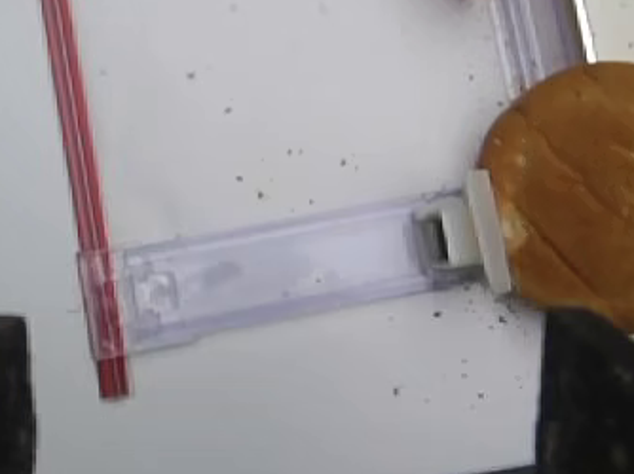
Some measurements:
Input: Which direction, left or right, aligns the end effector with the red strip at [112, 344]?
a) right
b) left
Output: b
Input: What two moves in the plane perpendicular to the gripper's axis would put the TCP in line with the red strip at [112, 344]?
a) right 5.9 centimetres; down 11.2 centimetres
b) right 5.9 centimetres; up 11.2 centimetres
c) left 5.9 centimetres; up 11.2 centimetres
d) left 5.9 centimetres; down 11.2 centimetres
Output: d
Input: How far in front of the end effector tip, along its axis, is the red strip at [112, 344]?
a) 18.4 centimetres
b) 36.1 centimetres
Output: a
